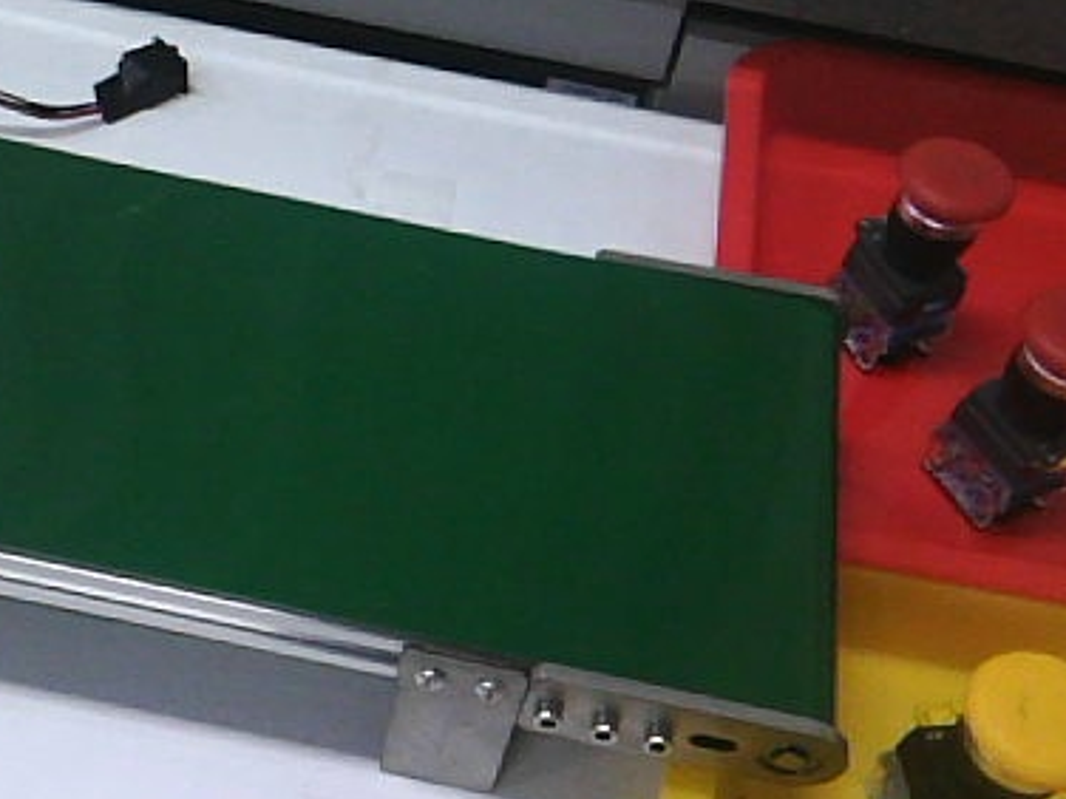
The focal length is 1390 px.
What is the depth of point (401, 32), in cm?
59.1
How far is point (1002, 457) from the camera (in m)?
0.447
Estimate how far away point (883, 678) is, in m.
0.435
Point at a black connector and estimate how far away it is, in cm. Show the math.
Position in the image: (154, 75)
Edges: (97, 98), (186, 60)
Apparent span = sqrt((186 - 97)^2 + (98 - 60)^2) = 97 px
True span: about 3.9 cm
Distance = focal length * true span / apparent span = 1390 * 3.9 / 97 = 55.9 cm
